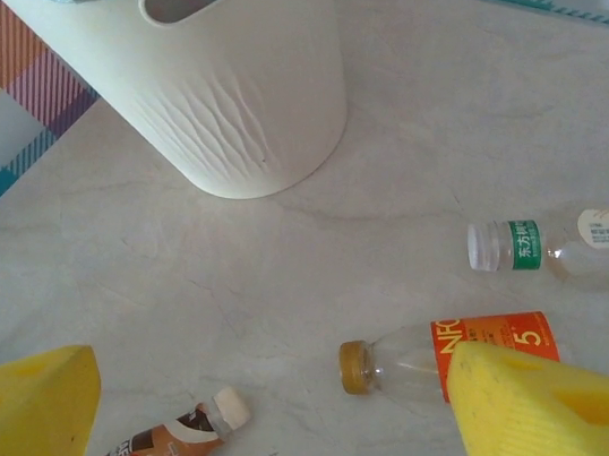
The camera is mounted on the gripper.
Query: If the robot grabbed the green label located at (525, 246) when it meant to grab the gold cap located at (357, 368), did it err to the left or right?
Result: Right
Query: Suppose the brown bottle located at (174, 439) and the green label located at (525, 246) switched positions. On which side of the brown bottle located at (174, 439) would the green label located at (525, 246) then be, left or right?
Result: Left
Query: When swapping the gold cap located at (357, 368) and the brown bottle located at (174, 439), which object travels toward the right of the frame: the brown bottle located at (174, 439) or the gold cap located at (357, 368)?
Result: The brown bottle
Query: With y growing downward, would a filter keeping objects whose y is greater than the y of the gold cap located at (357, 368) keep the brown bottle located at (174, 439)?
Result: Yes
